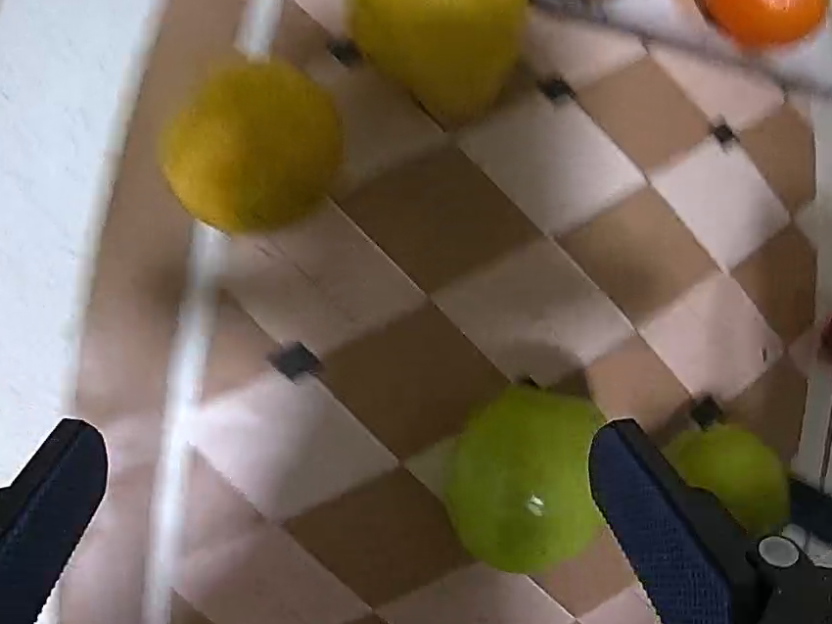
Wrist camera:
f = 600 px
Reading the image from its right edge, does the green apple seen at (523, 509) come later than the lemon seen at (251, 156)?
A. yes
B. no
B.
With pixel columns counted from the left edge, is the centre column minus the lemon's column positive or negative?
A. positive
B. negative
A.
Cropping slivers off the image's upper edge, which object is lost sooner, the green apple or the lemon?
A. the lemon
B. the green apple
A.
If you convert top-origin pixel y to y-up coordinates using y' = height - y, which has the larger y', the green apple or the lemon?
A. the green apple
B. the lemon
B.
